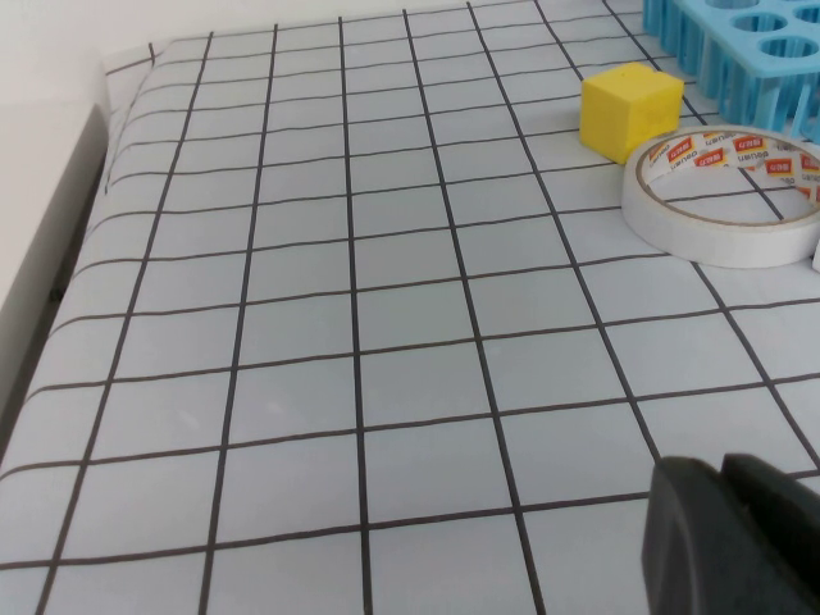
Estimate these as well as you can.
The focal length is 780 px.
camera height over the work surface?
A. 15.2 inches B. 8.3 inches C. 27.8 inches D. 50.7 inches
B.
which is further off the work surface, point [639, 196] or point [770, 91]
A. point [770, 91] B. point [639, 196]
A.
